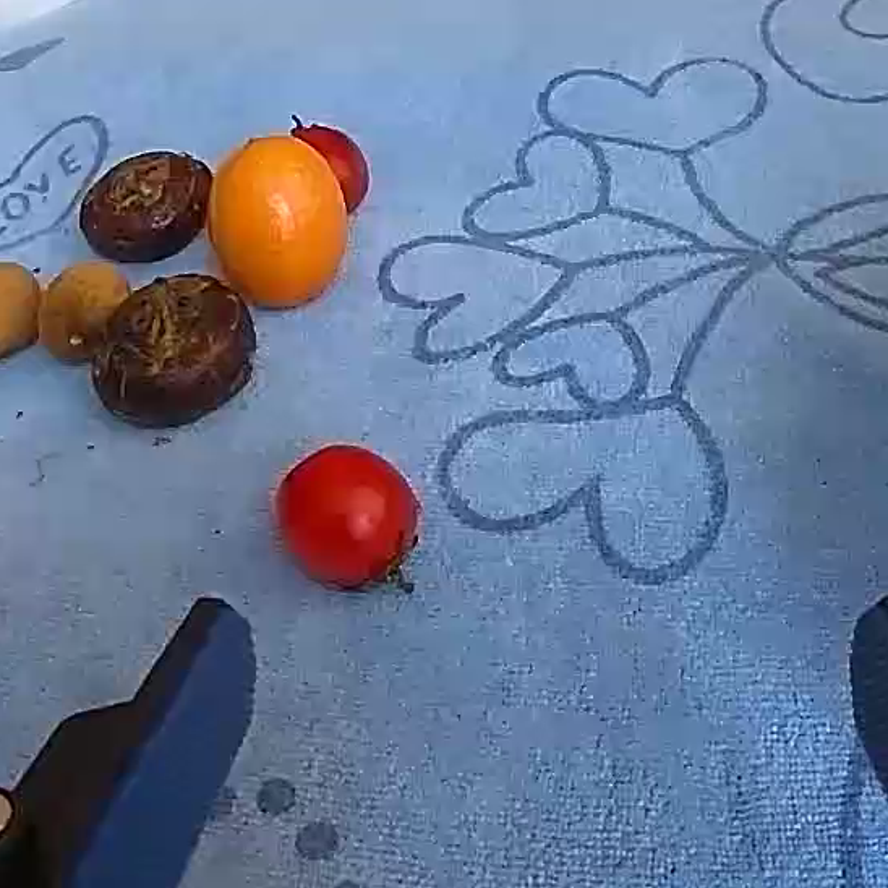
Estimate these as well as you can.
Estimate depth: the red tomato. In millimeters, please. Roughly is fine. 184 mm
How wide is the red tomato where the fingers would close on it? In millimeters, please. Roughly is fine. 28 mm
